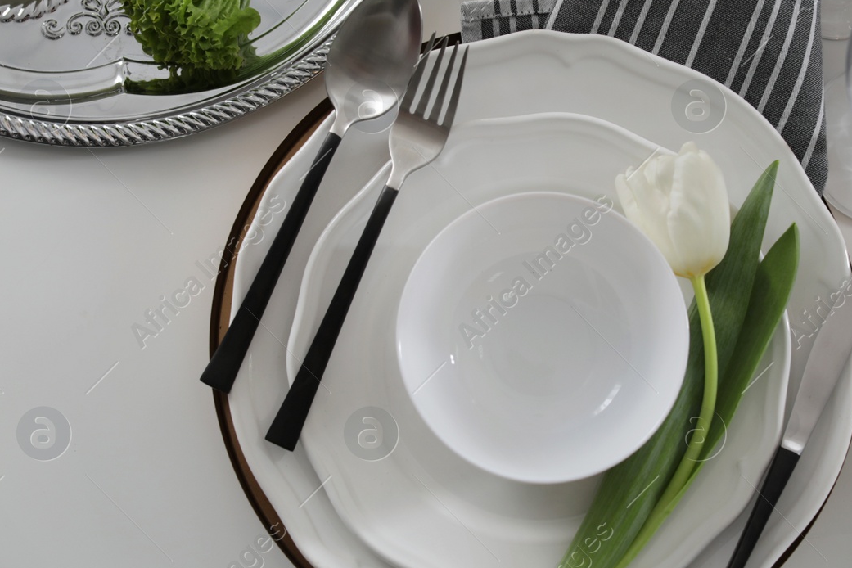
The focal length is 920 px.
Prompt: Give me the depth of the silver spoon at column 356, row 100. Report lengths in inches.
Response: Around 16.2 in.

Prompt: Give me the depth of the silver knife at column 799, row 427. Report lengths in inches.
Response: Around 15.4 in.

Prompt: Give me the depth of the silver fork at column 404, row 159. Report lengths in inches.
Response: Around 15.6 in.

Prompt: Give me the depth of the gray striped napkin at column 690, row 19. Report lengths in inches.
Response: Around 17.0 in.

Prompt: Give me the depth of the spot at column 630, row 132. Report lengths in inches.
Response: Around 15.9 in.

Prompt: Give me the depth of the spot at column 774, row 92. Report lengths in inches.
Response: Around 16.9 in.

